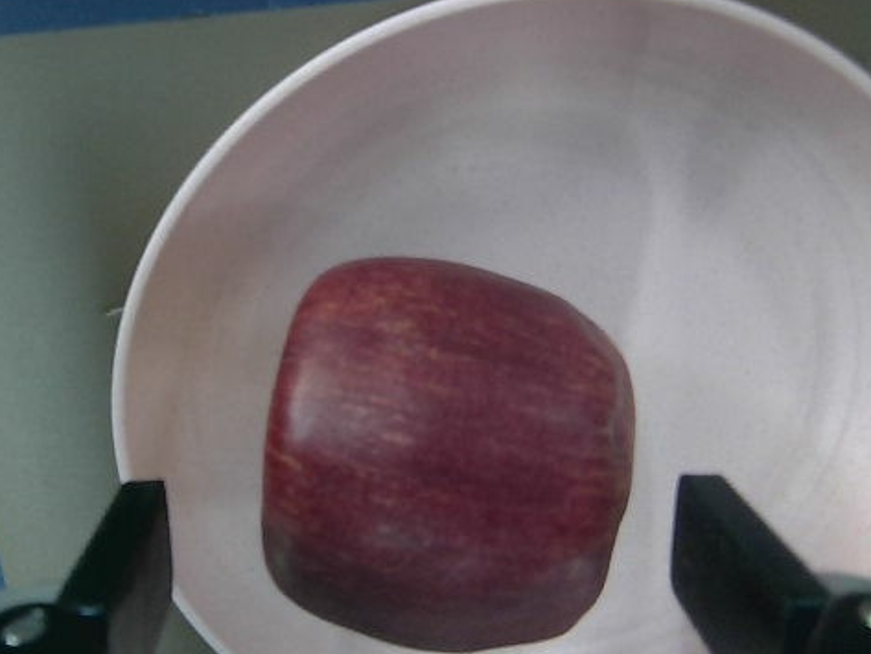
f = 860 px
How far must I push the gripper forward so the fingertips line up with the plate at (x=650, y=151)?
5 cm more.
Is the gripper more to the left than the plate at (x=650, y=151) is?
Yes
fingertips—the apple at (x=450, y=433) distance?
It's 2 cm.
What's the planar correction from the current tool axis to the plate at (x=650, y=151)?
It's 5 cm to the right and 6 cm up.
